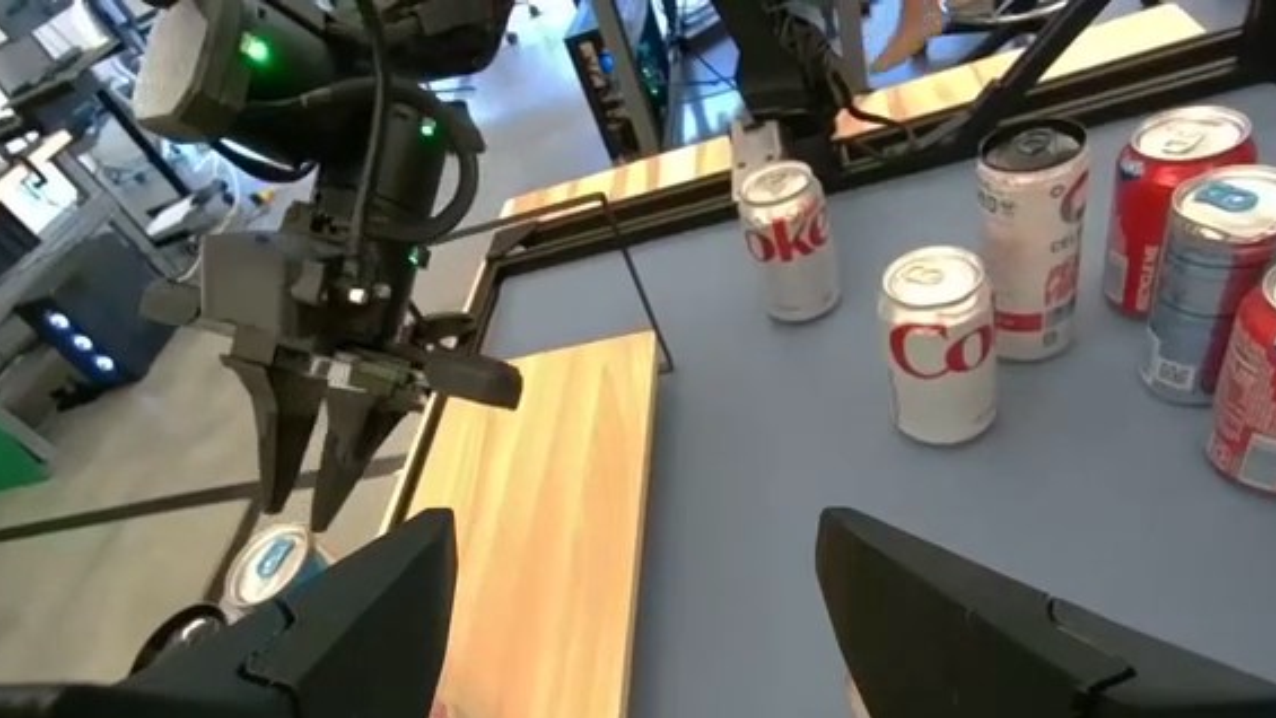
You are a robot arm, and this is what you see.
<question>Which is it in the photo: is the Diet Coke can at [936, 312] to the left or to the right of the red can at [1198, 138]?
1: right
2: left</question>
<answer>2</answer>
<question>What 3D move in camera directions (left/right, up/down, forward/back) takes the Diet Coke can at [936, 312] to the position of the slim can at [1227, 215]?
1: left by 124 millimetres; up by 43 millimetres; back by 51 millimetres
2: right by 124 millimetres; up by 43 millimetres; back by 51 millimetres
3: right by 124 millimetres; down by 43 millimetres; back by 51 millimetres
4: left by 124 millimetres; down by 43 millimetres; back by 51 millimetres</question>
<answer>2</answer>
<question>Look at the slim can at [1227, 215]: is the white can at [1030, 154] to its left or its right in the photo?
1: left
2: right</question>
<answer>1</answer>
<question>The Diet Coke can at [936, 312] won't move. To reach it, does the red can at [1198, 138] go up or down in the image?
1: down
2: up</question>
<answer>1</answer>
<question>To place the Diet Coke can at [936, 312] at the white can at [1030, 154], would a person move it down or up in the picture?
1: down
2: up</question>
<answer>2</answer>
